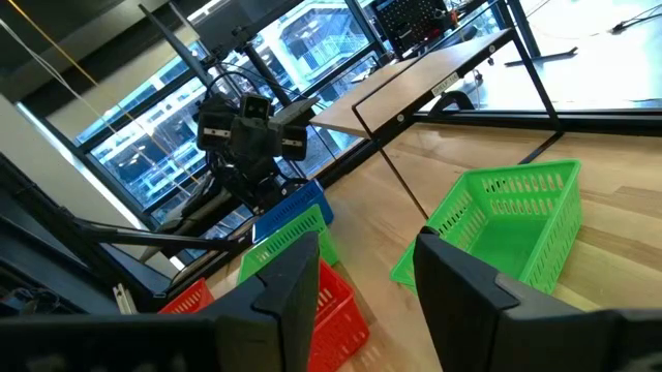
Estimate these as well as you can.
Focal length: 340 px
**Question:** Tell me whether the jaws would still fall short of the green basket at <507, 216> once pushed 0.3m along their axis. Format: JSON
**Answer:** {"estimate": false}

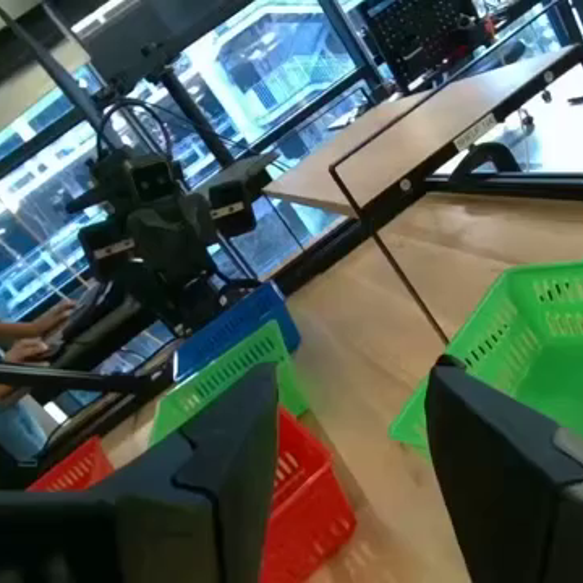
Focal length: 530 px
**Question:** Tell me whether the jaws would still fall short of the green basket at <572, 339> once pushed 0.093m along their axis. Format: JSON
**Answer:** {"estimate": true}

